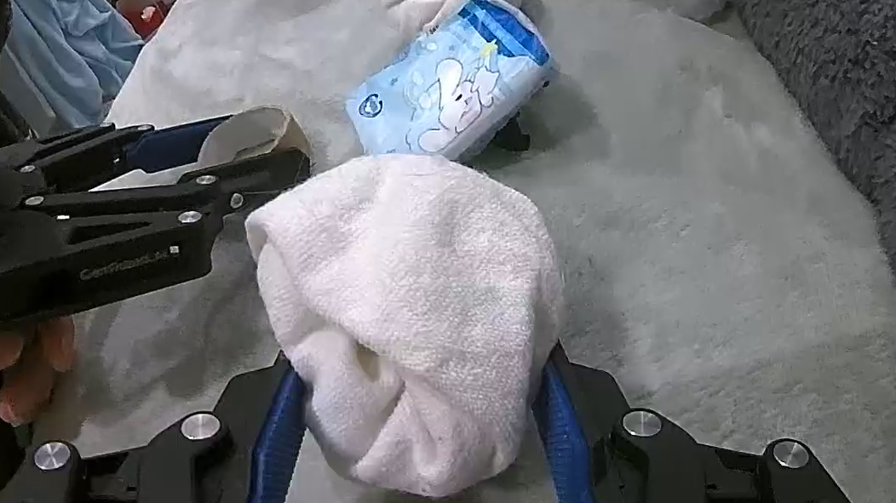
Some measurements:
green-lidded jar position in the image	Not in frame
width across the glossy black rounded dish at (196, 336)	Glossy black rounded dish not found
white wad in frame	Yep
